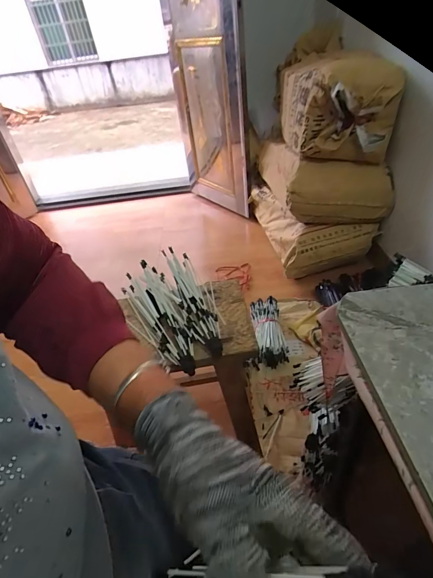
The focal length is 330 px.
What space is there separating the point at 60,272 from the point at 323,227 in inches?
53.42

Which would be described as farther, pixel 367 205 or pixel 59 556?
pixel 367 205

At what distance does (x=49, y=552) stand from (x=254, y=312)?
1.242m

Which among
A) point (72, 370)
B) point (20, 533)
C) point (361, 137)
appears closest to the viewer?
point (20, 533)

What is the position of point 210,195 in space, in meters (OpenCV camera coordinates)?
(-0.049, -0.712, 2.506)

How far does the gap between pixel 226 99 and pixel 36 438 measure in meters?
2.632

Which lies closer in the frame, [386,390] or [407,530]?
[386,390]

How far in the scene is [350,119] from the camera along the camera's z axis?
3.804 ft

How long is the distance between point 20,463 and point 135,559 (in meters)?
0.185

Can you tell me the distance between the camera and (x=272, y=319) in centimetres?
129.5

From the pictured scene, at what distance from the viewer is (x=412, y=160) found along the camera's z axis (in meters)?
1.347

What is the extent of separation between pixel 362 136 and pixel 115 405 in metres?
1.276

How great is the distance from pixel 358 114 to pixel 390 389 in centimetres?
117.5

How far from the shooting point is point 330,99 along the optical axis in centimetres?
109.6

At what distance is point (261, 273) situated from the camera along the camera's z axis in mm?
1714

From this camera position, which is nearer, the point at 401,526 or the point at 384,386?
the point at 384,386

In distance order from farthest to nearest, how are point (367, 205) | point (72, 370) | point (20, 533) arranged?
point (367, 205), point (72, 370), point (20, 533)

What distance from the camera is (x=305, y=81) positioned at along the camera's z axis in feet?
3.932

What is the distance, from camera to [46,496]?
0.510 ft

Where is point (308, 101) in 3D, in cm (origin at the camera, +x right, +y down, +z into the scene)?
(32.9, -66.6, 116.4)

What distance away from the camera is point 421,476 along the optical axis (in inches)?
8.52

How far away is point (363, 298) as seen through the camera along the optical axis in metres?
0.350

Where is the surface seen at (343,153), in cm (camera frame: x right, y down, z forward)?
(48.4, -51.6, 124.4)
